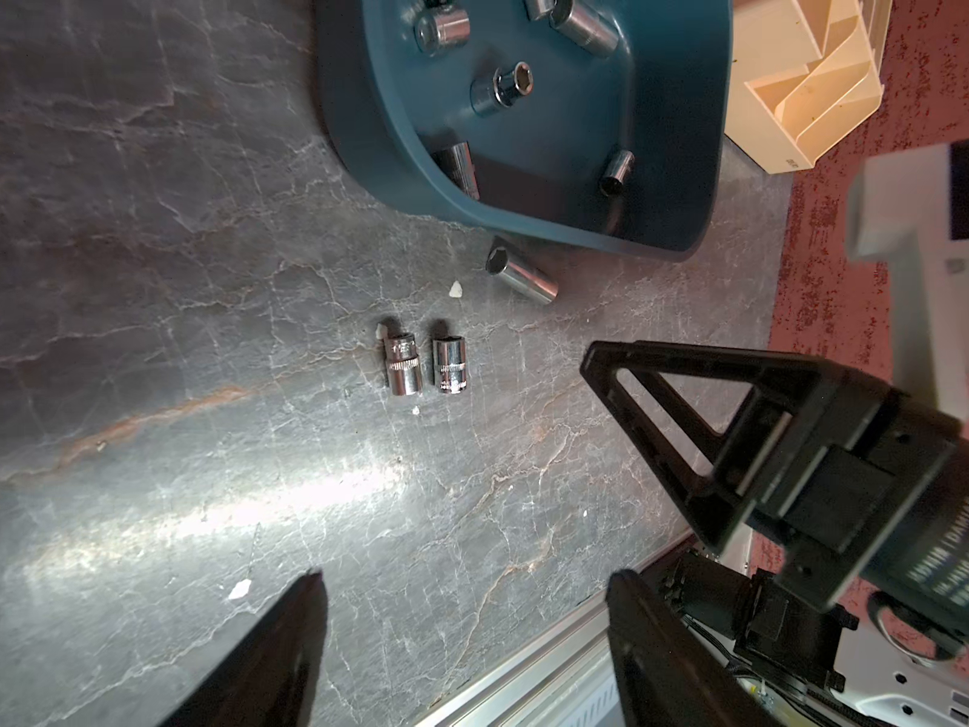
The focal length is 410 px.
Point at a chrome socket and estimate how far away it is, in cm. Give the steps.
Location: (497, 89)
Opposite edges: (471, 99), (532, 77)
Span in the image = √((532 - 471)² + (99 - 77)²) = 65 px
Actual span ≈ 3.0 cm
Depth = focal length · actual span / span in the image = 410 · 3.0 / 65 = 18.9 cm
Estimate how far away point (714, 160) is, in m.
0.255
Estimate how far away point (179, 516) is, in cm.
14.9
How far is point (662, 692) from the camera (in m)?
0.071
